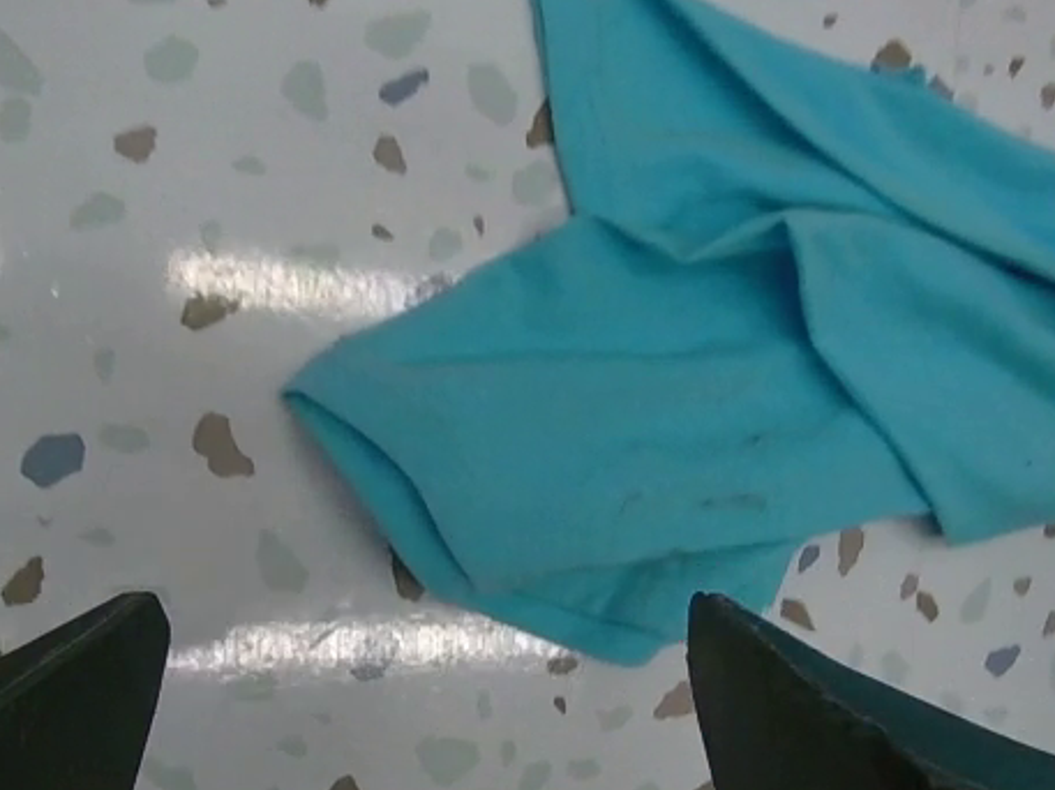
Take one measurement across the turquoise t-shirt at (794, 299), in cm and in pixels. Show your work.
Actual size ≈ 21.2 cm
Edges: (645, 658), (889, 74)
Size in the image = √((889 - 645)² + (658 - 74)²) = 633 px
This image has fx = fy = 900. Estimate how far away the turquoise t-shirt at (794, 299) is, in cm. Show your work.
Distance from the camera = focal length · actual size / size in the image = 900 · 21.2 / 633 = 30.1 cm
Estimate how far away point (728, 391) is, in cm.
29.0
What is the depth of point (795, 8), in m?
0.297
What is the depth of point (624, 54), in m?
0.270
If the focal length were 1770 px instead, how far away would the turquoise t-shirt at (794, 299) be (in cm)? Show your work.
Distance from the camera = focal length · actual size / size in the image = 1770 · 21.2 / 633 = 59.3 cm
